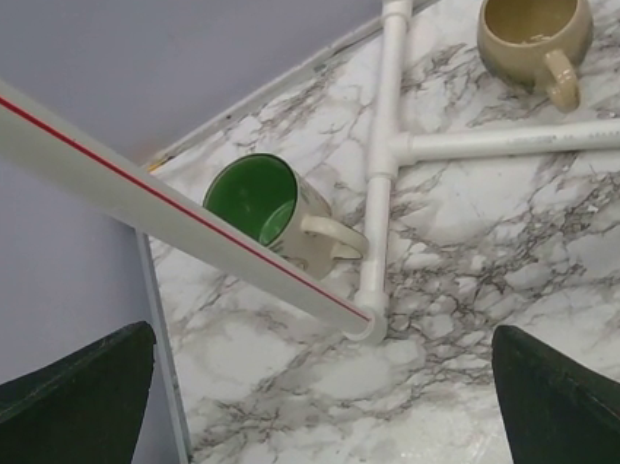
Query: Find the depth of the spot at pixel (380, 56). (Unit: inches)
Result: 25.1
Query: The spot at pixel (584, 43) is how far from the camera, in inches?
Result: 19.6
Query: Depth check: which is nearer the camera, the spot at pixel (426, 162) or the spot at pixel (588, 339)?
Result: spot at pixel (588, 339)
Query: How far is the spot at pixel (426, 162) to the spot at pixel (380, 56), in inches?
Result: 5.4
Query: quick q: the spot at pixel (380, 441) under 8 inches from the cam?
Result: No.
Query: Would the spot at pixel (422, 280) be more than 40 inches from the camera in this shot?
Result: No.
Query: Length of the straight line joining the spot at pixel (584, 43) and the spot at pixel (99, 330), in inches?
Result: 22.2
